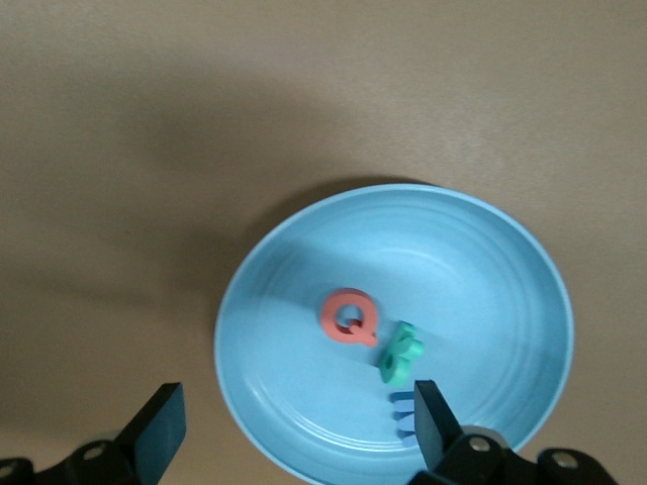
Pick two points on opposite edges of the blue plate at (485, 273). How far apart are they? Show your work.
Actual size ≈ 19.3 cm
Edge pixels: (219, 385), (562, 282)
Apparent size = √((562 - 219)² + (385 - 282)²) = 358 px
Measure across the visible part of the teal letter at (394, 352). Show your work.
Actual size ≈ 1.8 cm
Edge pixels: (385, 346), (411, 362)
Apparent size = √((411 - 385)² + (362 - 346)²) = 31 px
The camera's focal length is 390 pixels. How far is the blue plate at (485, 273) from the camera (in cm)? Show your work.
Distance = focal length · actual size / apparent size = 390 · 19.3 / 358 = 21.0 cm
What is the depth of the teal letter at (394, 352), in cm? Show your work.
Distance = focal length · actual size / apparent size = 390 · 1.8 / 31 = 22.6 cm
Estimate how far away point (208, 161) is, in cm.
21.1
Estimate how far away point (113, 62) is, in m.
0.198
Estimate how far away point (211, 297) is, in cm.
23.2
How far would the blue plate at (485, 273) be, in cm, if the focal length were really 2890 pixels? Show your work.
Distance = focal length · actual size / apparent size = 2890 · 19.3 / 358 = 155.8 cm
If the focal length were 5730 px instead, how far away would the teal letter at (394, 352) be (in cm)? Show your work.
Distance = focal length · actual size / apparent size = 5730 · 1.8 / 31 = 332.7 cm
